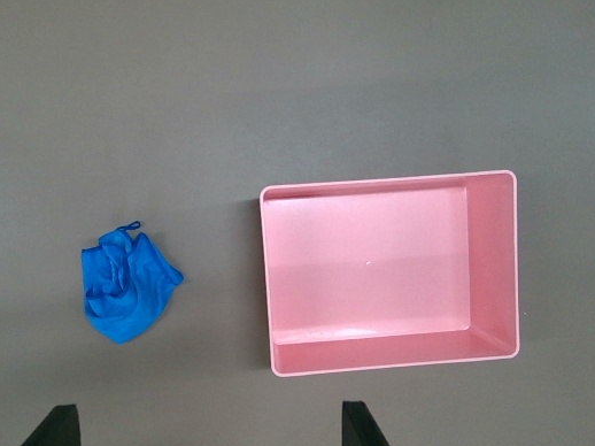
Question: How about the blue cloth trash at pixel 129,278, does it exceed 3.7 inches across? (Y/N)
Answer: Y

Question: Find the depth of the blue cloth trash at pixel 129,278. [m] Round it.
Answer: 0.62 metres

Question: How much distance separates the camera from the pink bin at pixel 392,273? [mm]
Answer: 646 millimetres

